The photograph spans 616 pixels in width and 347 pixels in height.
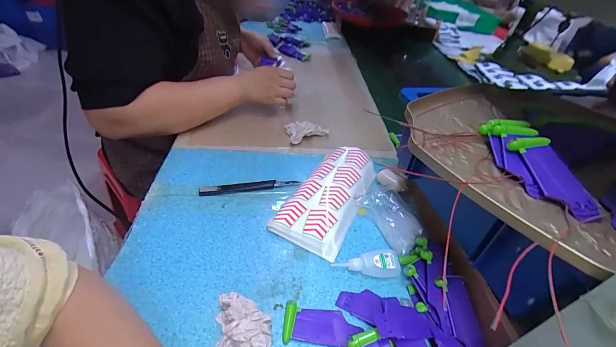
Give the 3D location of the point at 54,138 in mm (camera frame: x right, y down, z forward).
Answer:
(-1228, -170, 1417)

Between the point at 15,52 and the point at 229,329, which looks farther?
the point at 15,52

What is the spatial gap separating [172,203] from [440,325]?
0.390m

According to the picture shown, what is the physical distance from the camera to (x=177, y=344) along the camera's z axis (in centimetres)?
30.4

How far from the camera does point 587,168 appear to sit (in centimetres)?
31.6

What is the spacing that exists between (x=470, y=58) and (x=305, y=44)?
630 mm

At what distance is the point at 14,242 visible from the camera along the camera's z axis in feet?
0.812

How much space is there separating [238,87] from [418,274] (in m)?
0.474

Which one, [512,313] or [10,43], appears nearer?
[512,313]

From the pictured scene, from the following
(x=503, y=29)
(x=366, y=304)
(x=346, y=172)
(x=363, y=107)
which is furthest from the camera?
(x=503, y=29)

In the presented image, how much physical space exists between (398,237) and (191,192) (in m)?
0.322

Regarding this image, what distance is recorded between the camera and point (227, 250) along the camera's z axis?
392mm

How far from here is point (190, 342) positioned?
0.306m

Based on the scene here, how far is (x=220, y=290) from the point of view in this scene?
1.145ft

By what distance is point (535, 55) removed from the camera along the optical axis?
1.024 m

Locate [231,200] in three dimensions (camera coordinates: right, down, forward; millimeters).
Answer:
(-121, 42, 460)

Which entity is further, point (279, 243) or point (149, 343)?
point (279, 243)

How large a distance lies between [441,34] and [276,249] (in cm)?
122.7

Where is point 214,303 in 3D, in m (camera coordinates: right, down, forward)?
(-0.108, 0.150, 0.337)

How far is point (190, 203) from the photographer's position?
0.443 m

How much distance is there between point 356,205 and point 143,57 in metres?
0.433

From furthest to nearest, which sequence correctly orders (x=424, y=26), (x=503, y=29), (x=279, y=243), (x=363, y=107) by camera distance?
(x=503, y=29)
(x=424, y=26)
(x=363, y=107)
(x=279, y=243)

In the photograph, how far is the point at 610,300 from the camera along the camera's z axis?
0.601 ft
